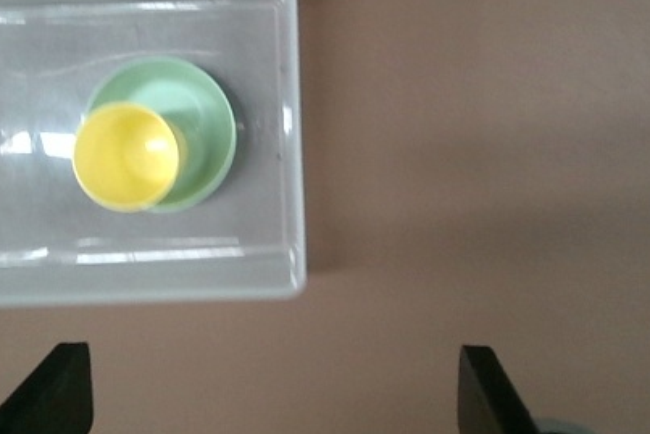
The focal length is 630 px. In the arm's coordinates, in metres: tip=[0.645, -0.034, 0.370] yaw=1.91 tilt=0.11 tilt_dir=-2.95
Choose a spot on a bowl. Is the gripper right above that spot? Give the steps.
Bowl: at (205, 118)
Where the gripper would land: (295, 245)
Gap right in the image: about -0.076 m
Gap up in the image: about 0.097 m
Image right, in the arm's axes = (cos(yaw), sin(yaw)) = (cos(1.91), sin(1.91)) = (-0.333, 0.943)
Image up, in the arm's axes = (-sin(yaw), cos(yaw)) = (-0.943, -0.333)
Move = gap right * image right + gap up * image up = -0.076 * (-0.333, 0.943) + 0.097 * (-0.943, -0.333) = (-0.066, -0.104) m
New position = tip + move = (0.645, -0.034) + (-0.066, -0.104) = (0.579, -0.138) m
Distance to move = sqrt((-0.066)^2 + (-0.104)^2) = 0.123 m
Lined up (within 0.02 m)? 0.123 >= 0.02, so no
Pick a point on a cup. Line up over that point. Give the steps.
Cup: at (126, 155)
Where the gripper would land: (295, 245)
Gap right in the image: about -0.123 m
Gap up in the image: about 0.066 m
Image right, in the arm's axes = (cos(yaw), sin(yaw)) = (cos(1.91), sin(1.91)) = (-0.333, 0.943)
Image up, in the arm's axes = (-sin(yaw), cos(yaw)) = (-0.943, -0.333)
Move = gap right * image right + gap up * image up = -0.123 * (-0.333, 0.943) + 0.066 * (-0.943, -0.333) = (-0.021, -0.138) m
New position = tip + move = (0.645, -0.034) + (-0.021, -0.138) = (0.624, -0.172) m
Distance to move = sqrt((-0.021)^2 + (-0.138)^2) = 0.140 m
Lined up before moving (within 0.02 m)? 0.140 >= 0.02, so no
